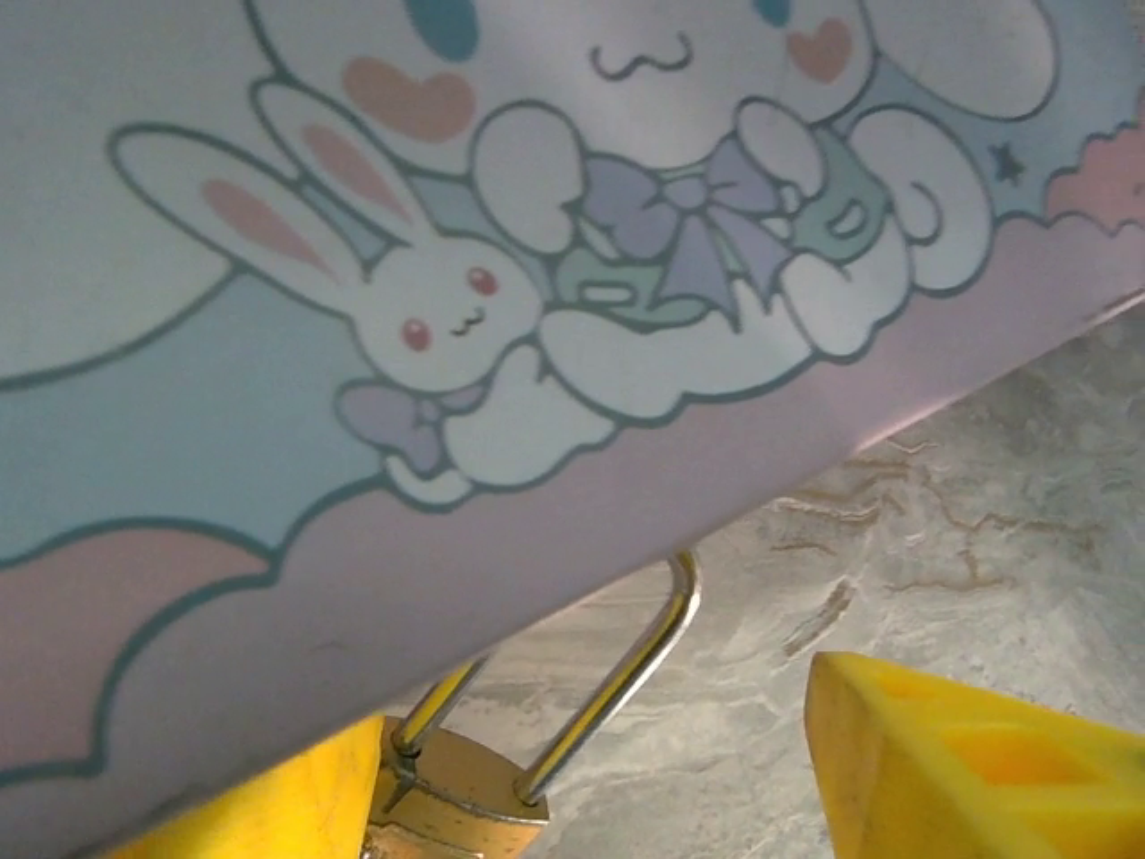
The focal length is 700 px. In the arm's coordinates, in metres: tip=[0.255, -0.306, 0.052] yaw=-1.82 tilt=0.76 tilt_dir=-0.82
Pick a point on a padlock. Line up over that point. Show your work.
Padlock: pixel (469, 791)
Going straight down, the gripper lands at: (499, 658)
Gap right in the picture ≈ -0.012 m
Gap up in the picture ≈ -0.015 m
Picture right, in the arm's axes = (cos(yaw), sin(yaw)) = (cos(-1.82), sin(-1.82)) = (-0.247, -0.969)
Picture up, in the arm's axes = (-sin(yaw), cos(yaw)) = (0.969, -0.247)
Move = gap right * picture right + gap up * picture up = -0.012 * (-0.247, -0.969) + (-0.015) * (0.969, -0.247) = (-0.012, 0.015) m
New position = tip + move = (0.255, -0.306) + (-0.012, 0.015) = (0.243, -0.291) m
Distance to move = sqrt((-0.012)^2 + 0.015^2) = 0.019 m
Lined up to begin with (within 0.02 m)? 0.019 < 0.02, so yes
